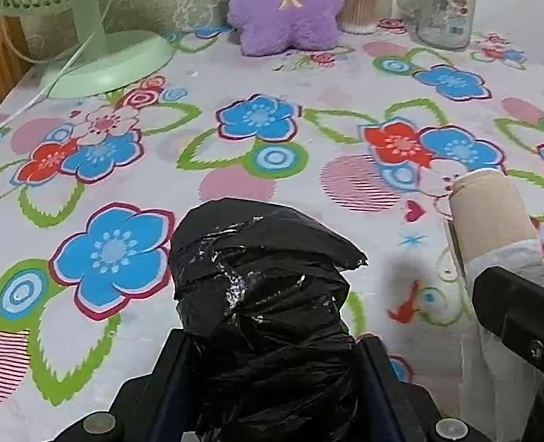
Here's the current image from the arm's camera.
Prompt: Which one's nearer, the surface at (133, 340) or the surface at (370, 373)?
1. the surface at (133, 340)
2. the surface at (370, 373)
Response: 2

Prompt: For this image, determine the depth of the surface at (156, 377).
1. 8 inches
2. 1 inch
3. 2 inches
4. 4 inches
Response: 4

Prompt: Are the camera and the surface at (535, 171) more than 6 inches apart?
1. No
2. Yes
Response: 2

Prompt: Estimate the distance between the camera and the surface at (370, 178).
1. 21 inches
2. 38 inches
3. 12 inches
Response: 3

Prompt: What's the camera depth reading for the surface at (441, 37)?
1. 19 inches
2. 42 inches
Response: 1

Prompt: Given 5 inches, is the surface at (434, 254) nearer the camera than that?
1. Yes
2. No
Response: 2

